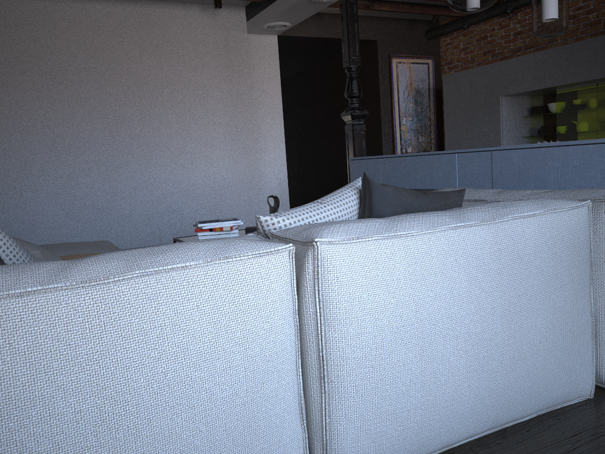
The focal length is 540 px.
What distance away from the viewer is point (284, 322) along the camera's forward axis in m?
1.23

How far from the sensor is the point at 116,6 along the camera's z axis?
5.86m

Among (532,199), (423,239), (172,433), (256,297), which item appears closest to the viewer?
(172,433)

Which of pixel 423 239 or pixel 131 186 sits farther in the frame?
pixel 131 186

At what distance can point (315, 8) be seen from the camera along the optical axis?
5.68 m

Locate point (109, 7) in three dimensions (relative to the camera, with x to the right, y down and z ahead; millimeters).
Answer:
(-2077, -2358, 5828)

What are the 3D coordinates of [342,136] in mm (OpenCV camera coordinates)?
(623, -1417, 8501)

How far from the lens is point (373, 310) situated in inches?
51.7

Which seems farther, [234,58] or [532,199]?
[234,58]

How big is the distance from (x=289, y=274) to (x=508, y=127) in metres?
5.69

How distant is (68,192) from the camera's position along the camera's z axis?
19.0ft

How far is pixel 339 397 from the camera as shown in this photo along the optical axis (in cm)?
130

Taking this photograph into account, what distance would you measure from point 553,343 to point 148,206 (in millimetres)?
5241

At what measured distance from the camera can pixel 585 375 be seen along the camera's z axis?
1.73m

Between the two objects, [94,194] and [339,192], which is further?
[94,194]

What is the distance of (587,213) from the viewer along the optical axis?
171 centimetres

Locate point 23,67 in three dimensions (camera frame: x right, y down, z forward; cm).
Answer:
(-283, -162, 550)

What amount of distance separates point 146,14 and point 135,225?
2.35m

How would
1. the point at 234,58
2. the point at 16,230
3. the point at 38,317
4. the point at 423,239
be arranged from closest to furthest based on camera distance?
the point at 38,317 → the point at 423,239 → the point at 16,230 → the point at 234,58

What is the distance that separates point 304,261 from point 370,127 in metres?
6.74

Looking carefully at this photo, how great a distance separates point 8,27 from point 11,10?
0.17 meters

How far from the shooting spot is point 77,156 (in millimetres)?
5789

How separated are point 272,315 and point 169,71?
18.1ft
